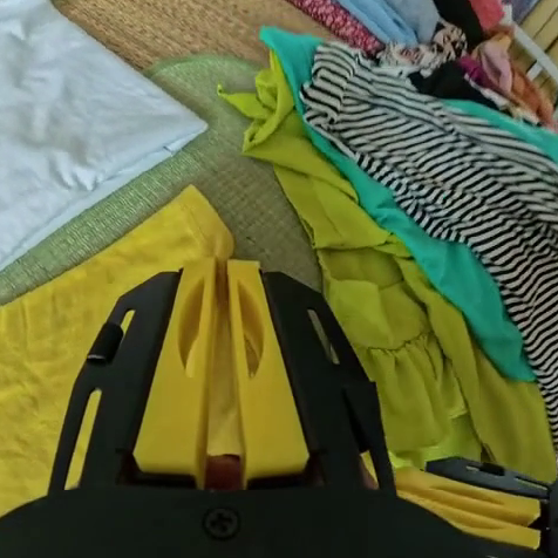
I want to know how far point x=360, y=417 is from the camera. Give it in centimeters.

7.4 centimeters

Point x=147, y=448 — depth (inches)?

2.4 inches

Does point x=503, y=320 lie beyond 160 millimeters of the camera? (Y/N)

Y

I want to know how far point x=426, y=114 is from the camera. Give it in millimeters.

357 millimeters

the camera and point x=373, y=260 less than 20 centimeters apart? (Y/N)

N

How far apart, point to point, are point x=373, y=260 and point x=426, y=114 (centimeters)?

20.5 centimeters

